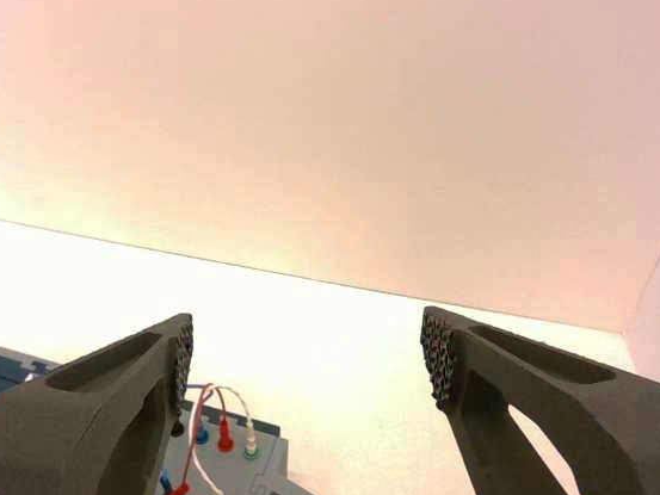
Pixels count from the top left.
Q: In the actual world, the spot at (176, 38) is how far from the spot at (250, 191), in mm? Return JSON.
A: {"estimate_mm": 208}
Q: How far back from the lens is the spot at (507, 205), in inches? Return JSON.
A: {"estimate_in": 24.2}
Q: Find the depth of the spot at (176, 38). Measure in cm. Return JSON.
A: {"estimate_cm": 57.5}
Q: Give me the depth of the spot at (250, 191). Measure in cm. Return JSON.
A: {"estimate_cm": 67.0}
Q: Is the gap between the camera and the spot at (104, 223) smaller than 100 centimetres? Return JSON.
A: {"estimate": true}
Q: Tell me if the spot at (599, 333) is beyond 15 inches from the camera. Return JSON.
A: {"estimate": true}
